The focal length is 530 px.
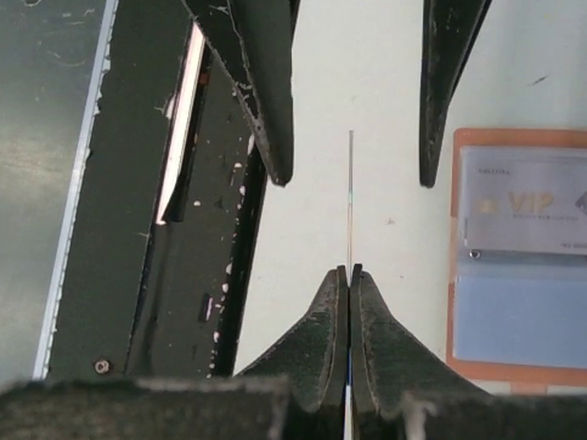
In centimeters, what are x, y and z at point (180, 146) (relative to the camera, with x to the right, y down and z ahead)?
(-7.8, -5.1, 37.9)

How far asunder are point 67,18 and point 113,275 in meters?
0.193

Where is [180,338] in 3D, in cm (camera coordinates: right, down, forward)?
(-7.6, 8.1, 36.7)

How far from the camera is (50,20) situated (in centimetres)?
41.0

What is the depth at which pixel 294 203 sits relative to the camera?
35.9cm

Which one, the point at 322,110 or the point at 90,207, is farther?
the point at 90,207

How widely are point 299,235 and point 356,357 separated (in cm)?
27.0

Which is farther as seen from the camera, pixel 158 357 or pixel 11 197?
pixel 11 197

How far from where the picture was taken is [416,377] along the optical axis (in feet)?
0.253

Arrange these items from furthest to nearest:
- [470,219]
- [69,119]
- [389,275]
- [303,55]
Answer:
[69,119] → [303,55] → [389,275] → [470,219]

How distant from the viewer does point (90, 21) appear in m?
0.402

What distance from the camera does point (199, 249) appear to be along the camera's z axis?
0.370 meters

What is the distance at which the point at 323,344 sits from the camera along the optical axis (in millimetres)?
92

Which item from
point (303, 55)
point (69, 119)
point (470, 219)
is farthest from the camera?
point (69, 119)

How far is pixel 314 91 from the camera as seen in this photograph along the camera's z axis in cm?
36.2

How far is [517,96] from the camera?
32.9cm

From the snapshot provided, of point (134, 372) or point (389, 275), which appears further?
point (134, 372)

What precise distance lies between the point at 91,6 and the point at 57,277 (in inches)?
7.82

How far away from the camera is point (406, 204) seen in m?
0.340

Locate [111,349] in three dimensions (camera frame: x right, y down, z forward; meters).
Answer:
(-0.124, 0.089, 0.376)

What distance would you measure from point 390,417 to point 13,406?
0.026m

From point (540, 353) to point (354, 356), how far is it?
0.869ft

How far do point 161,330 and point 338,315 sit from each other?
0.286 meters
